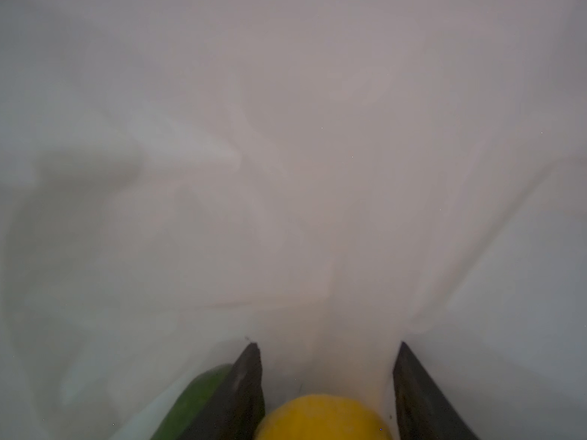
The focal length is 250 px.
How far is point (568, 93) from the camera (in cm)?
14.6
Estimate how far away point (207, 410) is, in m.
0.07
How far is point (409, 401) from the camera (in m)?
0.08
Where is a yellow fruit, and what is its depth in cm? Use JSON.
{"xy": [330, 419], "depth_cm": 7.5}
